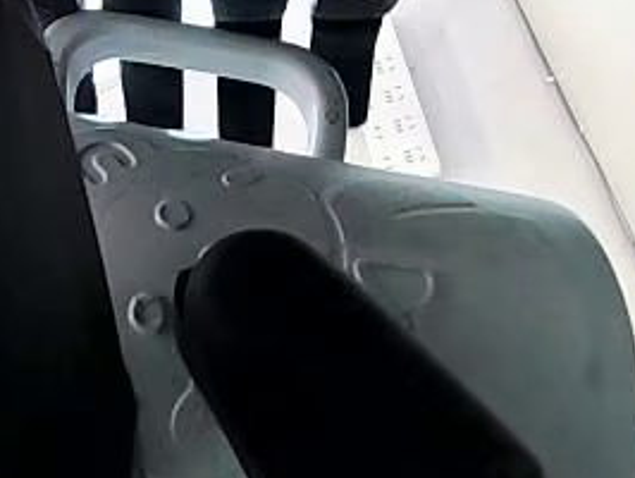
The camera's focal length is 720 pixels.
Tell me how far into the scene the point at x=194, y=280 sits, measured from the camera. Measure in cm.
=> From the lens, the point at x=194, y=280 is about 7.7 cm away.
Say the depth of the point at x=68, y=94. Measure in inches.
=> The point at x=68, y=94 is at a depth of 4.8 in.
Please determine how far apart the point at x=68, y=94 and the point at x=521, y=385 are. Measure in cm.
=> Measured in 3D, the distance from the point at x=68, y=94 to the point at x=521, y=385 is 8.6 cm.
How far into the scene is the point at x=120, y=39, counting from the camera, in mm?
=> The camera sees the point at x=120, y=39 at a depth of 129 mm.
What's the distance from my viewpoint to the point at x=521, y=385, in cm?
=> The point at x=521, y=385 is at a depth of 8.9 cm.
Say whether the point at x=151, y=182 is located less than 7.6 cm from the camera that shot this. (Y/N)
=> N.
